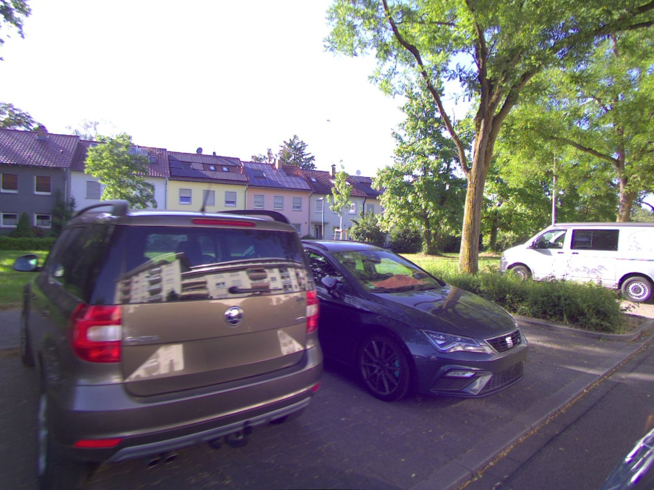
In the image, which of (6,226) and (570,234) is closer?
(570,234)

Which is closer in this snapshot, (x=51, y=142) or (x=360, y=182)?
(x=51, y=142)

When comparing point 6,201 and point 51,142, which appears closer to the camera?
point 6,201

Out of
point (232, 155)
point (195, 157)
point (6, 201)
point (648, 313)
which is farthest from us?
point (232, 155)

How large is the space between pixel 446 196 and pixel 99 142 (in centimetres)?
2319

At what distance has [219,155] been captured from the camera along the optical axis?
43.7 m

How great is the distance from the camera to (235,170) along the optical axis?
41.7 m

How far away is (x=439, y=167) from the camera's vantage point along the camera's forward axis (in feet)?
89.7

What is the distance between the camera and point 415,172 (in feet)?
98.5

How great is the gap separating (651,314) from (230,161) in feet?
130

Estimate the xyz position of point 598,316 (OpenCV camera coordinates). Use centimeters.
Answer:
(454, 115, 684)

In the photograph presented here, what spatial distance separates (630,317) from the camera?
7.71m

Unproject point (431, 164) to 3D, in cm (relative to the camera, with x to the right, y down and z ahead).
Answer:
(703, -517, 2716)

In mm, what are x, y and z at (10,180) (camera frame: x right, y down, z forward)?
(-23890, -4702, 30379)

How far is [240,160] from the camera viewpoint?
44.0 meters

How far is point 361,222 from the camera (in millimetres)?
34944

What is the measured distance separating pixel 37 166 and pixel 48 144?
3.46 m

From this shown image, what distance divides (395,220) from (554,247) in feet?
51.7

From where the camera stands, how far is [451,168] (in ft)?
99.7

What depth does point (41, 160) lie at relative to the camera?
31.0m

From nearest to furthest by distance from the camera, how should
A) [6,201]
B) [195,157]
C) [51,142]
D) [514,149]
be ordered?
[514,149] → [6,201] → [51,142] → [195,157]

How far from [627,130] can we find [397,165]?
53.0 feet

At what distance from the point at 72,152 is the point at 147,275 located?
38019 mm
